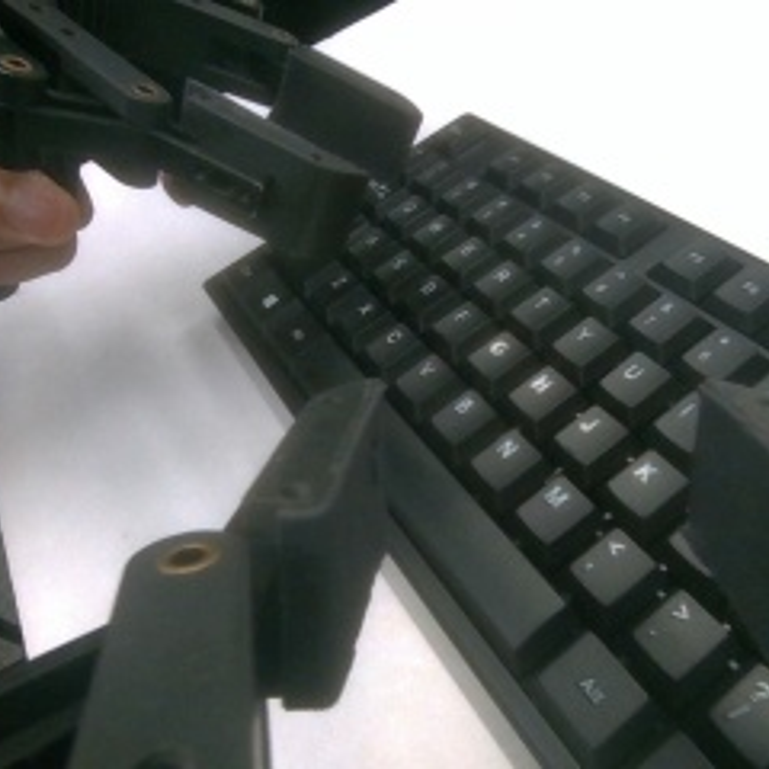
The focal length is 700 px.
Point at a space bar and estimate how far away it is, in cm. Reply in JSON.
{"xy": [514, 603], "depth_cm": 14.7}
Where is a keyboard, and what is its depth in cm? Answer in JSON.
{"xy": [546, 309], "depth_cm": 19.8}
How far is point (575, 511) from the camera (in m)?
0.156
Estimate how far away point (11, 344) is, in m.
0.291
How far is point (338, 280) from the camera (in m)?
0.233
